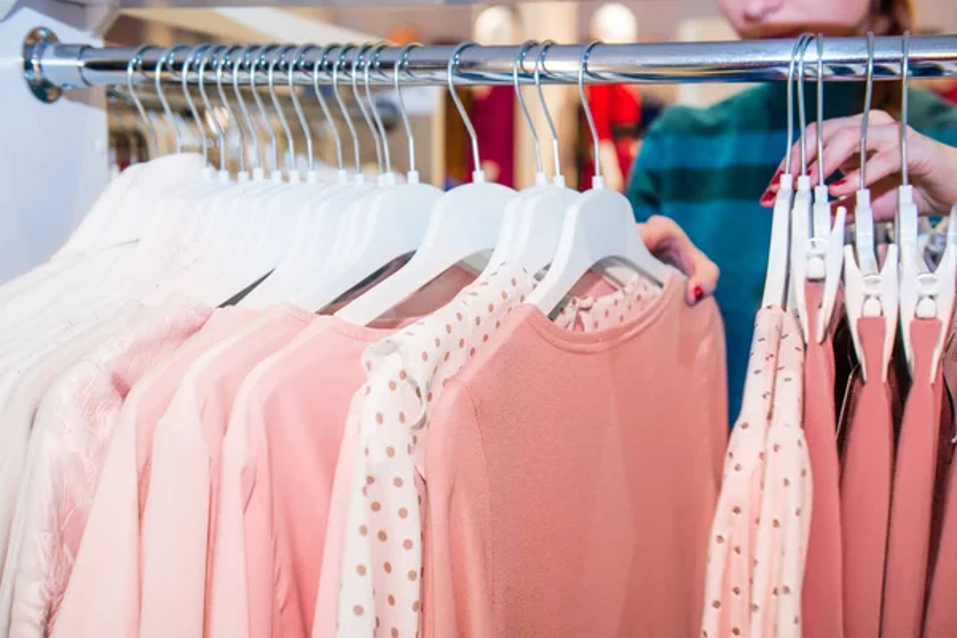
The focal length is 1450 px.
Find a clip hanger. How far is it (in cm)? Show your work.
Location: (863, 263)
Endpoints: (866, 378), (870, 34)
Apparent size = √((870 − 866)² + (378 − 34)²) = 344 px
Real size ≈ 20.0 cm
Depth = focal length × real size / apparent size = 1450 × 20.0 / 344 = 84.3 cm
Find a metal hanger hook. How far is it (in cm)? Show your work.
Location: (866, 109)
Endpoints: (862, 189), (871, 31)
Apparent size = √((871 − 862)² + (189 − 31)²) = 158 px
Real size ≈ 9.3 cm
Depth = focal length × real size / apparent size = 1450 × 9.3 / 158 = 85.3 cm
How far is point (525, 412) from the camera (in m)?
0.848
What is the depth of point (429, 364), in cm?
79.8
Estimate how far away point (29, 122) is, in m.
1.092
